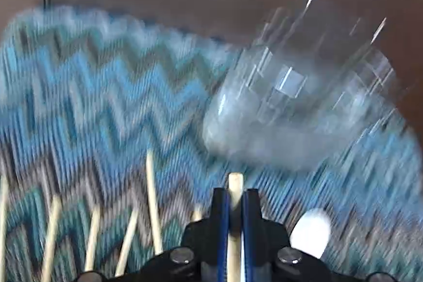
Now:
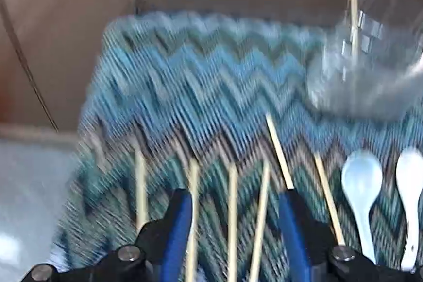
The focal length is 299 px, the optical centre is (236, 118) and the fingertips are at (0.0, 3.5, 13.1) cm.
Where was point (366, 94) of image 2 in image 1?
[269, 145]
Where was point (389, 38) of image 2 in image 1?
[314, 73]
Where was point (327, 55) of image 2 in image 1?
[226, 92]
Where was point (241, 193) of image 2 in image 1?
[102, 241]
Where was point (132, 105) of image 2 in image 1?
[6, 120]
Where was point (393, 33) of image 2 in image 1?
[320, 68]
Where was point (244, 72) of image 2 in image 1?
[135, 94]
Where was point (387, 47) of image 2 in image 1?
[306, 87]
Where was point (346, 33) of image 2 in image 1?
[248, 73]
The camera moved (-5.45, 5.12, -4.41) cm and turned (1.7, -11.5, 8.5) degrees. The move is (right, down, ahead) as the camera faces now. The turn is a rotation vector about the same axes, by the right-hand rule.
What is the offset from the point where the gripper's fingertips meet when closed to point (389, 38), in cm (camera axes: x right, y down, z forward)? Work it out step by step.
Match in image 1: (314, 73)
Lens distortion: too large to triangulate
Depth ≈ 28.5 cm
Right of the camera ≈ 16.5 cm
Down from the camera ≈ -8.7 cm
From the fingertips = (right, down, depth) - fingertips = (16.5, -8.7, 28.5) - (0.0, 3.5, 13.1) = (16.5, -12.2, 15.4) cm
Between the fingers? no
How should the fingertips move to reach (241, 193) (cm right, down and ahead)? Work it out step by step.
Match in image 1: (102, 241)
Lens distortion: too large to triangulate
Depth ≈ 27.1 cm
Right of the camera ≈ 0.5 cm
Down from the camera ≈ 7.0 cm
From the fingertips = (right, down, depth) - fingertips = (0.5, 7.0, 27.1) - (0.0, 3.5, 13.1) = (0.5, 3.5, 14.0) cm
Between the fingers? no
